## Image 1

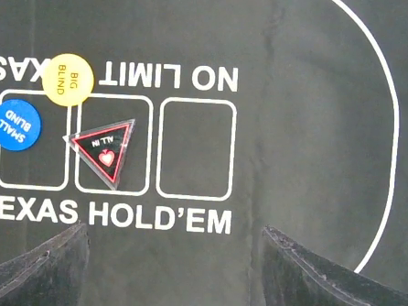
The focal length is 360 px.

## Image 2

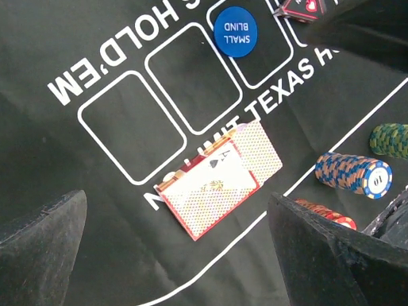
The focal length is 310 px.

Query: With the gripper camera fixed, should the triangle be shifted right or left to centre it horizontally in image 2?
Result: left
